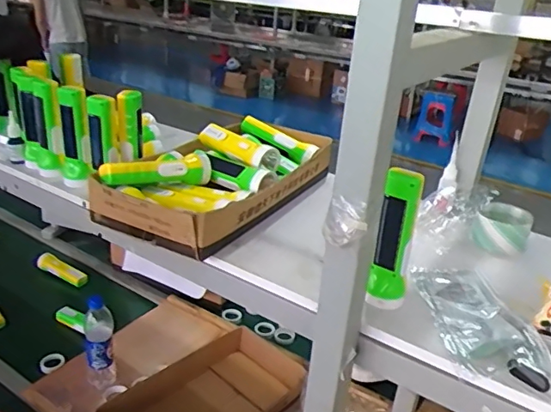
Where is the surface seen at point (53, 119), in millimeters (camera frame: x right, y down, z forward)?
(-413, -161, 1001)

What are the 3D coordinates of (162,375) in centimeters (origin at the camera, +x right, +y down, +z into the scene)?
(-25.0, 37.6, 119.0)

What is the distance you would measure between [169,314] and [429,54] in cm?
119.1

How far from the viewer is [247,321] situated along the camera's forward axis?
1.514 metres

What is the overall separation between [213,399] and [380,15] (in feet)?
3.416

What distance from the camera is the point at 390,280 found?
0.646 metres

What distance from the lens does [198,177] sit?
889 millimetres

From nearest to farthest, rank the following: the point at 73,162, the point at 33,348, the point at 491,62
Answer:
1. the point at 491,62
2. the point at 73,162
3. the point at 33,348

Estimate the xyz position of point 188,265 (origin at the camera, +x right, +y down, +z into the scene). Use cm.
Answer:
(-12.4, 8.6, 76.9)

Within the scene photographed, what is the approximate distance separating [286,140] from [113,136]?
1.102ft

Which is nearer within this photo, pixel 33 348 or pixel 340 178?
pixel 340 178

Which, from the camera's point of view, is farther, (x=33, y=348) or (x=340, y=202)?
(x=33, y=348)

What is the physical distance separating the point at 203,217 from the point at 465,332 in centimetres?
35.5

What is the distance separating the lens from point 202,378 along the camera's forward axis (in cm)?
128.7

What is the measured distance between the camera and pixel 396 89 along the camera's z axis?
490 millimetres

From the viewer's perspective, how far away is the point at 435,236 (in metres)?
0.816

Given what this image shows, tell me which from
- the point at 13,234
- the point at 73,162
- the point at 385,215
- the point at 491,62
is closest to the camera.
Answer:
the point at 385,215

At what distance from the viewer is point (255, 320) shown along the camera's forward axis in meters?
1.497

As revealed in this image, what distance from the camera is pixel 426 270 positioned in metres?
0.743

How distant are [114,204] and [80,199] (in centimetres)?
17.5

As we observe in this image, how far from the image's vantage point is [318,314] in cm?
61.4

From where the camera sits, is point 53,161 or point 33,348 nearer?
point 53,161

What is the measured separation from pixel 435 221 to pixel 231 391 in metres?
0.701
